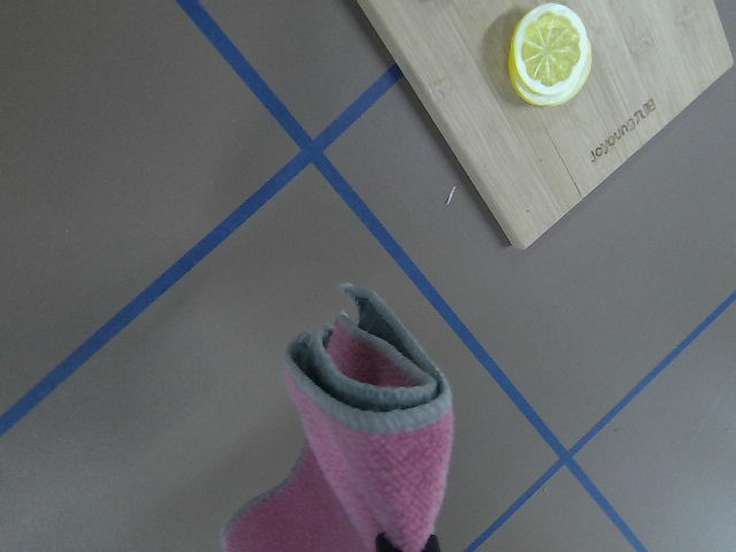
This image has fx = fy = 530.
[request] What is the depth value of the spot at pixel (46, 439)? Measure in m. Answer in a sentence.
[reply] The distance from the camera to the spot at pixel (46, 439) is 0.357 meters.
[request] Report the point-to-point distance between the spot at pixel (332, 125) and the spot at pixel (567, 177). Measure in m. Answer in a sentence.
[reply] A string stretched from the spot at pixel (332, 125) to the spot at pixel (567, 177) would measure 0.189 meters.
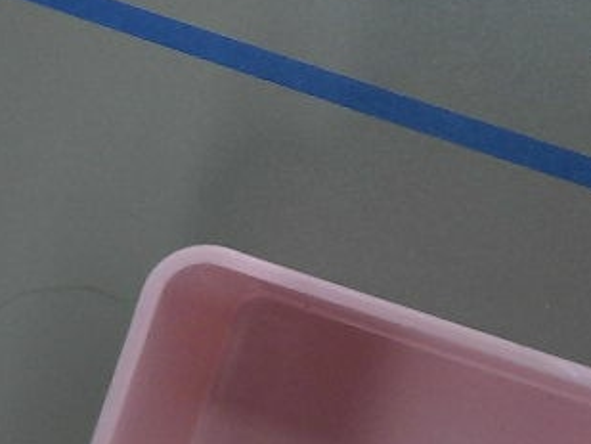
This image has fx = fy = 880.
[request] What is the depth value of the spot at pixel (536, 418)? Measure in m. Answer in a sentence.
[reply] The distance from the camera to the spot at pixel (536, 418) is 0.291 meters.
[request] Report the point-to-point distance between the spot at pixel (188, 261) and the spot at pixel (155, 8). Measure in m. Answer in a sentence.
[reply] A string stretched from the spot at pixel (188, 261) to the spot at pixel (155, 8) would measure 0.142 meters.
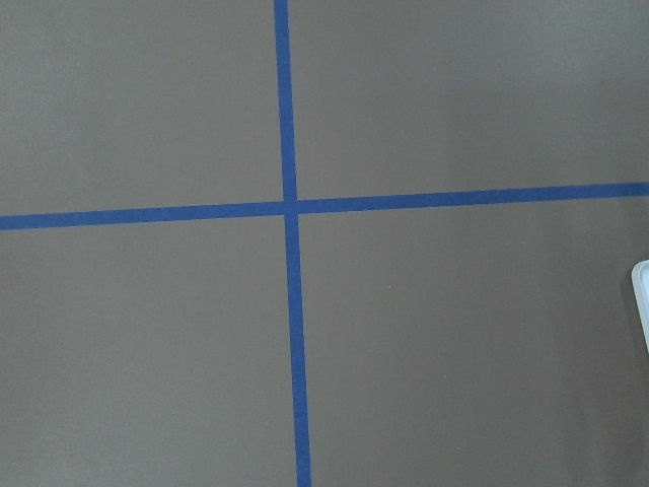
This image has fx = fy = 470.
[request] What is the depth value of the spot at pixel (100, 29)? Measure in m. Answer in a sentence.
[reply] The distance from the camera to the spot at pixel (100, 29) is 0.340 meters.
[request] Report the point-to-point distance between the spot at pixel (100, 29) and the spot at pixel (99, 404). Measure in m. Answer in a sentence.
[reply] A string stretched from the spot at pixel (100, 29) to the spot at pixel (99, 404) would measure 0.267 meters.
